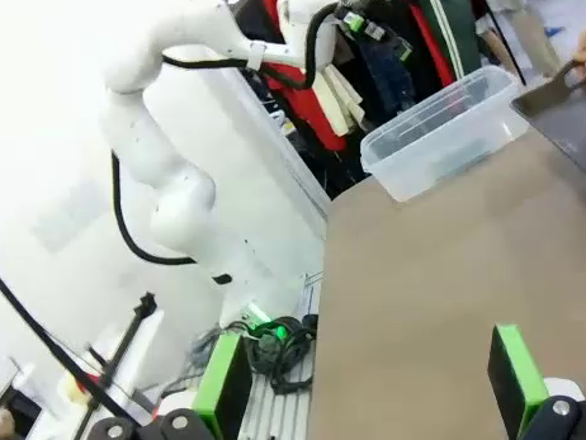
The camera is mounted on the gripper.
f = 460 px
Input: How long is the box from one end to the other? Tell me briefly.
Output: 12 inches.
